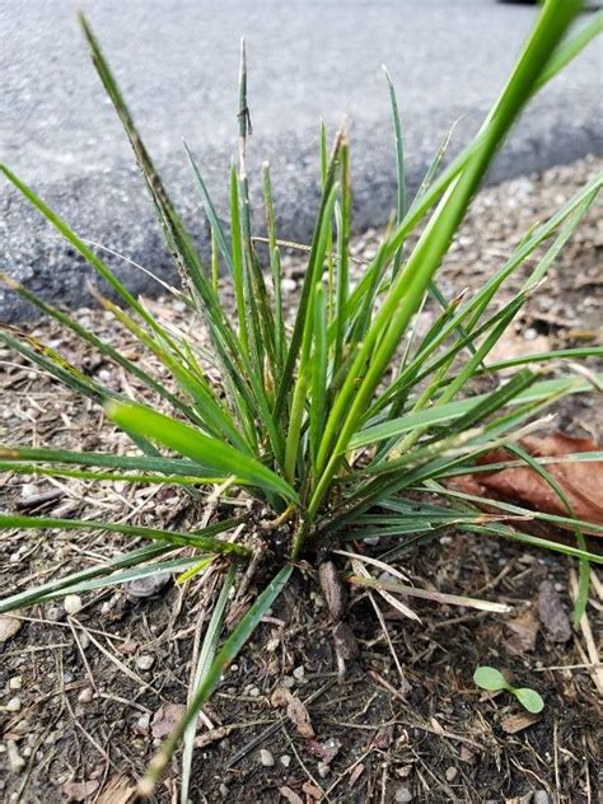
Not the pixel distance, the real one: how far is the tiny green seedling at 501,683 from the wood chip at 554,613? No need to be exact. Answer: The 3D distance between the tiny green seedling at 501,683 and the wood chip at 554,613 comes to 5 cm.
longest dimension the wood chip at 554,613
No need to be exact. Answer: In real life, the wood chip at 554,613 is about 2 cm long.
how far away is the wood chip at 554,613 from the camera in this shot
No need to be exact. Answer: In this image, the depth of the wood chip at 554,613 is roughly 37 cm.
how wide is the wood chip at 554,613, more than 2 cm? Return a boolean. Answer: false
